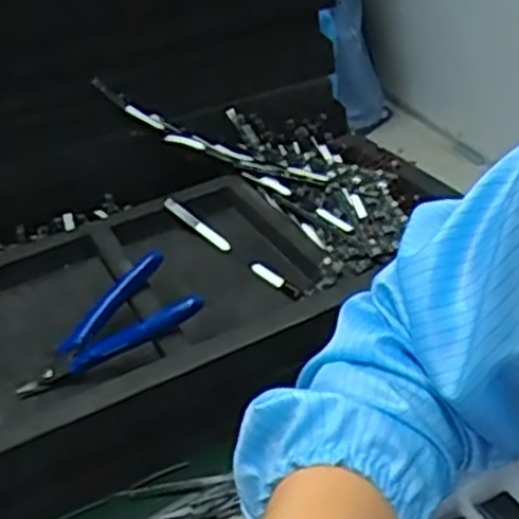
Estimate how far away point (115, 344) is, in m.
0.477
